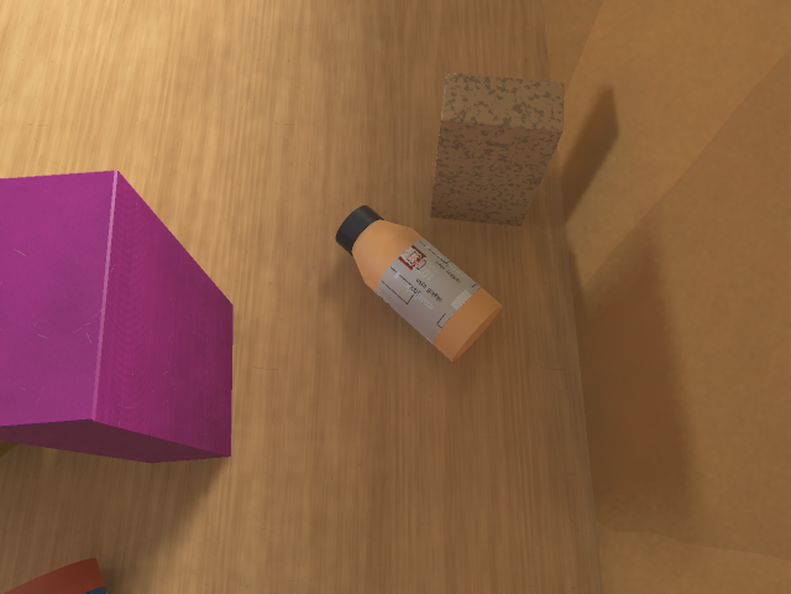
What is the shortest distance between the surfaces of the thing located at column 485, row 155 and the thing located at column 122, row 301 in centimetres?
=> 14 centimetres
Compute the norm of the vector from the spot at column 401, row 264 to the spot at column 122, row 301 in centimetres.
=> 16 centimetres
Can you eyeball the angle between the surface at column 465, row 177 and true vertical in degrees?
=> 0°
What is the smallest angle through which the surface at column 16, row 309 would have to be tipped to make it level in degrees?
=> 0°
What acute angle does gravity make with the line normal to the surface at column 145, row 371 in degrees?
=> 90°
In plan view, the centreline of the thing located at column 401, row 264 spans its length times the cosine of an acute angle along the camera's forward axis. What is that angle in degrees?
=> 45°
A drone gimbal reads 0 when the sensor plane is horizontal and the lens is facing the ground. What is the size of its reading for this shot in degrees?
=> 19°
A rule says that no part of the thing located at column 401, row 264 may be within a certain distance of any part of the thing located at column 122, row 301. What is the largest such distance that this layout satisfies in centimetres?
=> 7 centimetres
